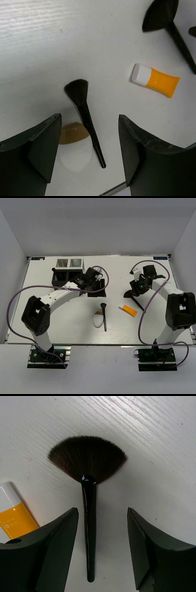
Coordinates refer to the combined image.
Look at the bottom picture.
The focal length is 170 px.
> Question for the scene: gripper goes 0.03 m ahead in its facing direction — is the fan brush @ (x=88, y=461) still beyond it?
yes
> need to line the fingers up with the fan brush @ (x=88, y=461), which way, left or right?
left
